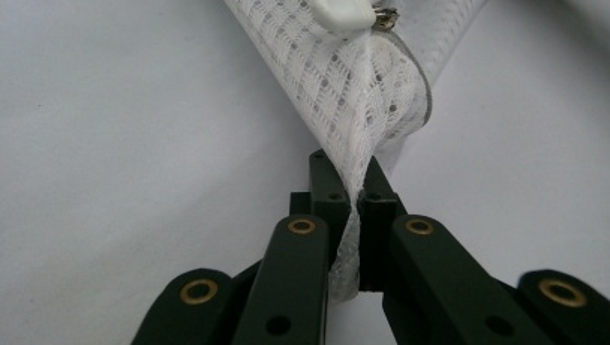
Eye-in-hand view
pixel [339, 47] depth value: 3.5 inches
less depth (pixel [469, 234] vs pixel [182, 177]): pixel [182, 177]
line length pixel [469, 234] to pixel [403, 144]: 1.7 inches
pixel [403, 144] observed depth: 5.2 inches
